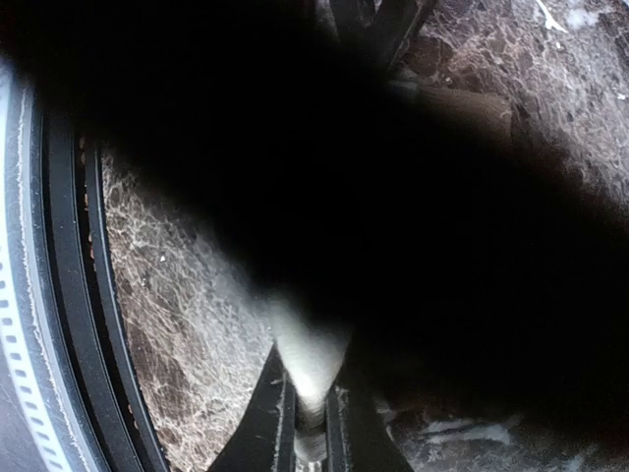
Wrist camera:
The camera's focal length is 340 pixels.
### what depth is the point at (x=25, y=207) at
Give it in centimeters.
13.4

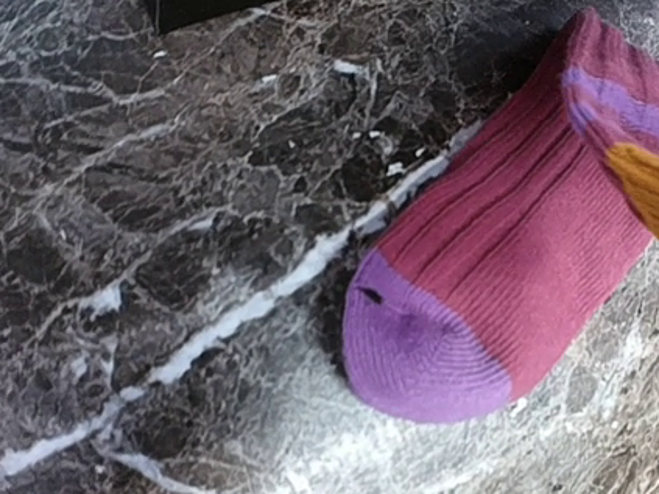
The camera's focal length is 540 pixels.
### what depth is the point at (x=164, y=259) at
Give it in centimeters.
13.6

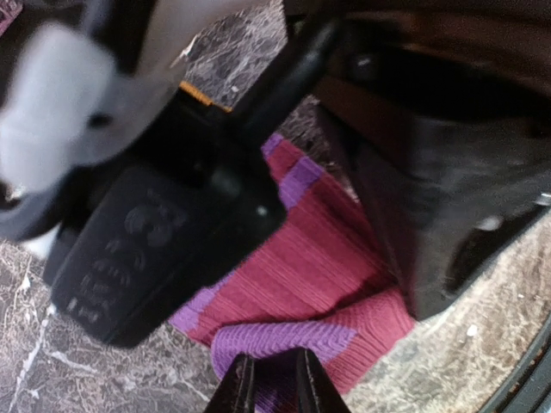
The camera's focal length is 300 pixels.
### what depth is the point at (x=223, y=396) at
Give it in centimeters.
6.2

